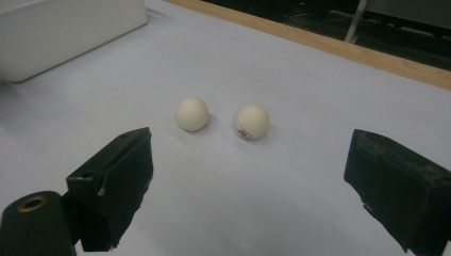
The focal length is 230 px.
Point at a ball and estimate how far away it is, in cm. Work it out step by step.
Pixel: (251, 115)
Opposite edges: (234, 122), (268, 122)
Apparent size = 268 − 234 = 34 px
True size ≈ 3.7 cm
Depth = focal length × true size / apparent size = 230 × 3.7 / 34 = 25.0 cm
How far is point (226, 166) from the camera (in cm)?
24.8
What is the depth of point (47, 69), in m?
0.369
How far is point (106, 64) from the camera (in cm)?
38.0
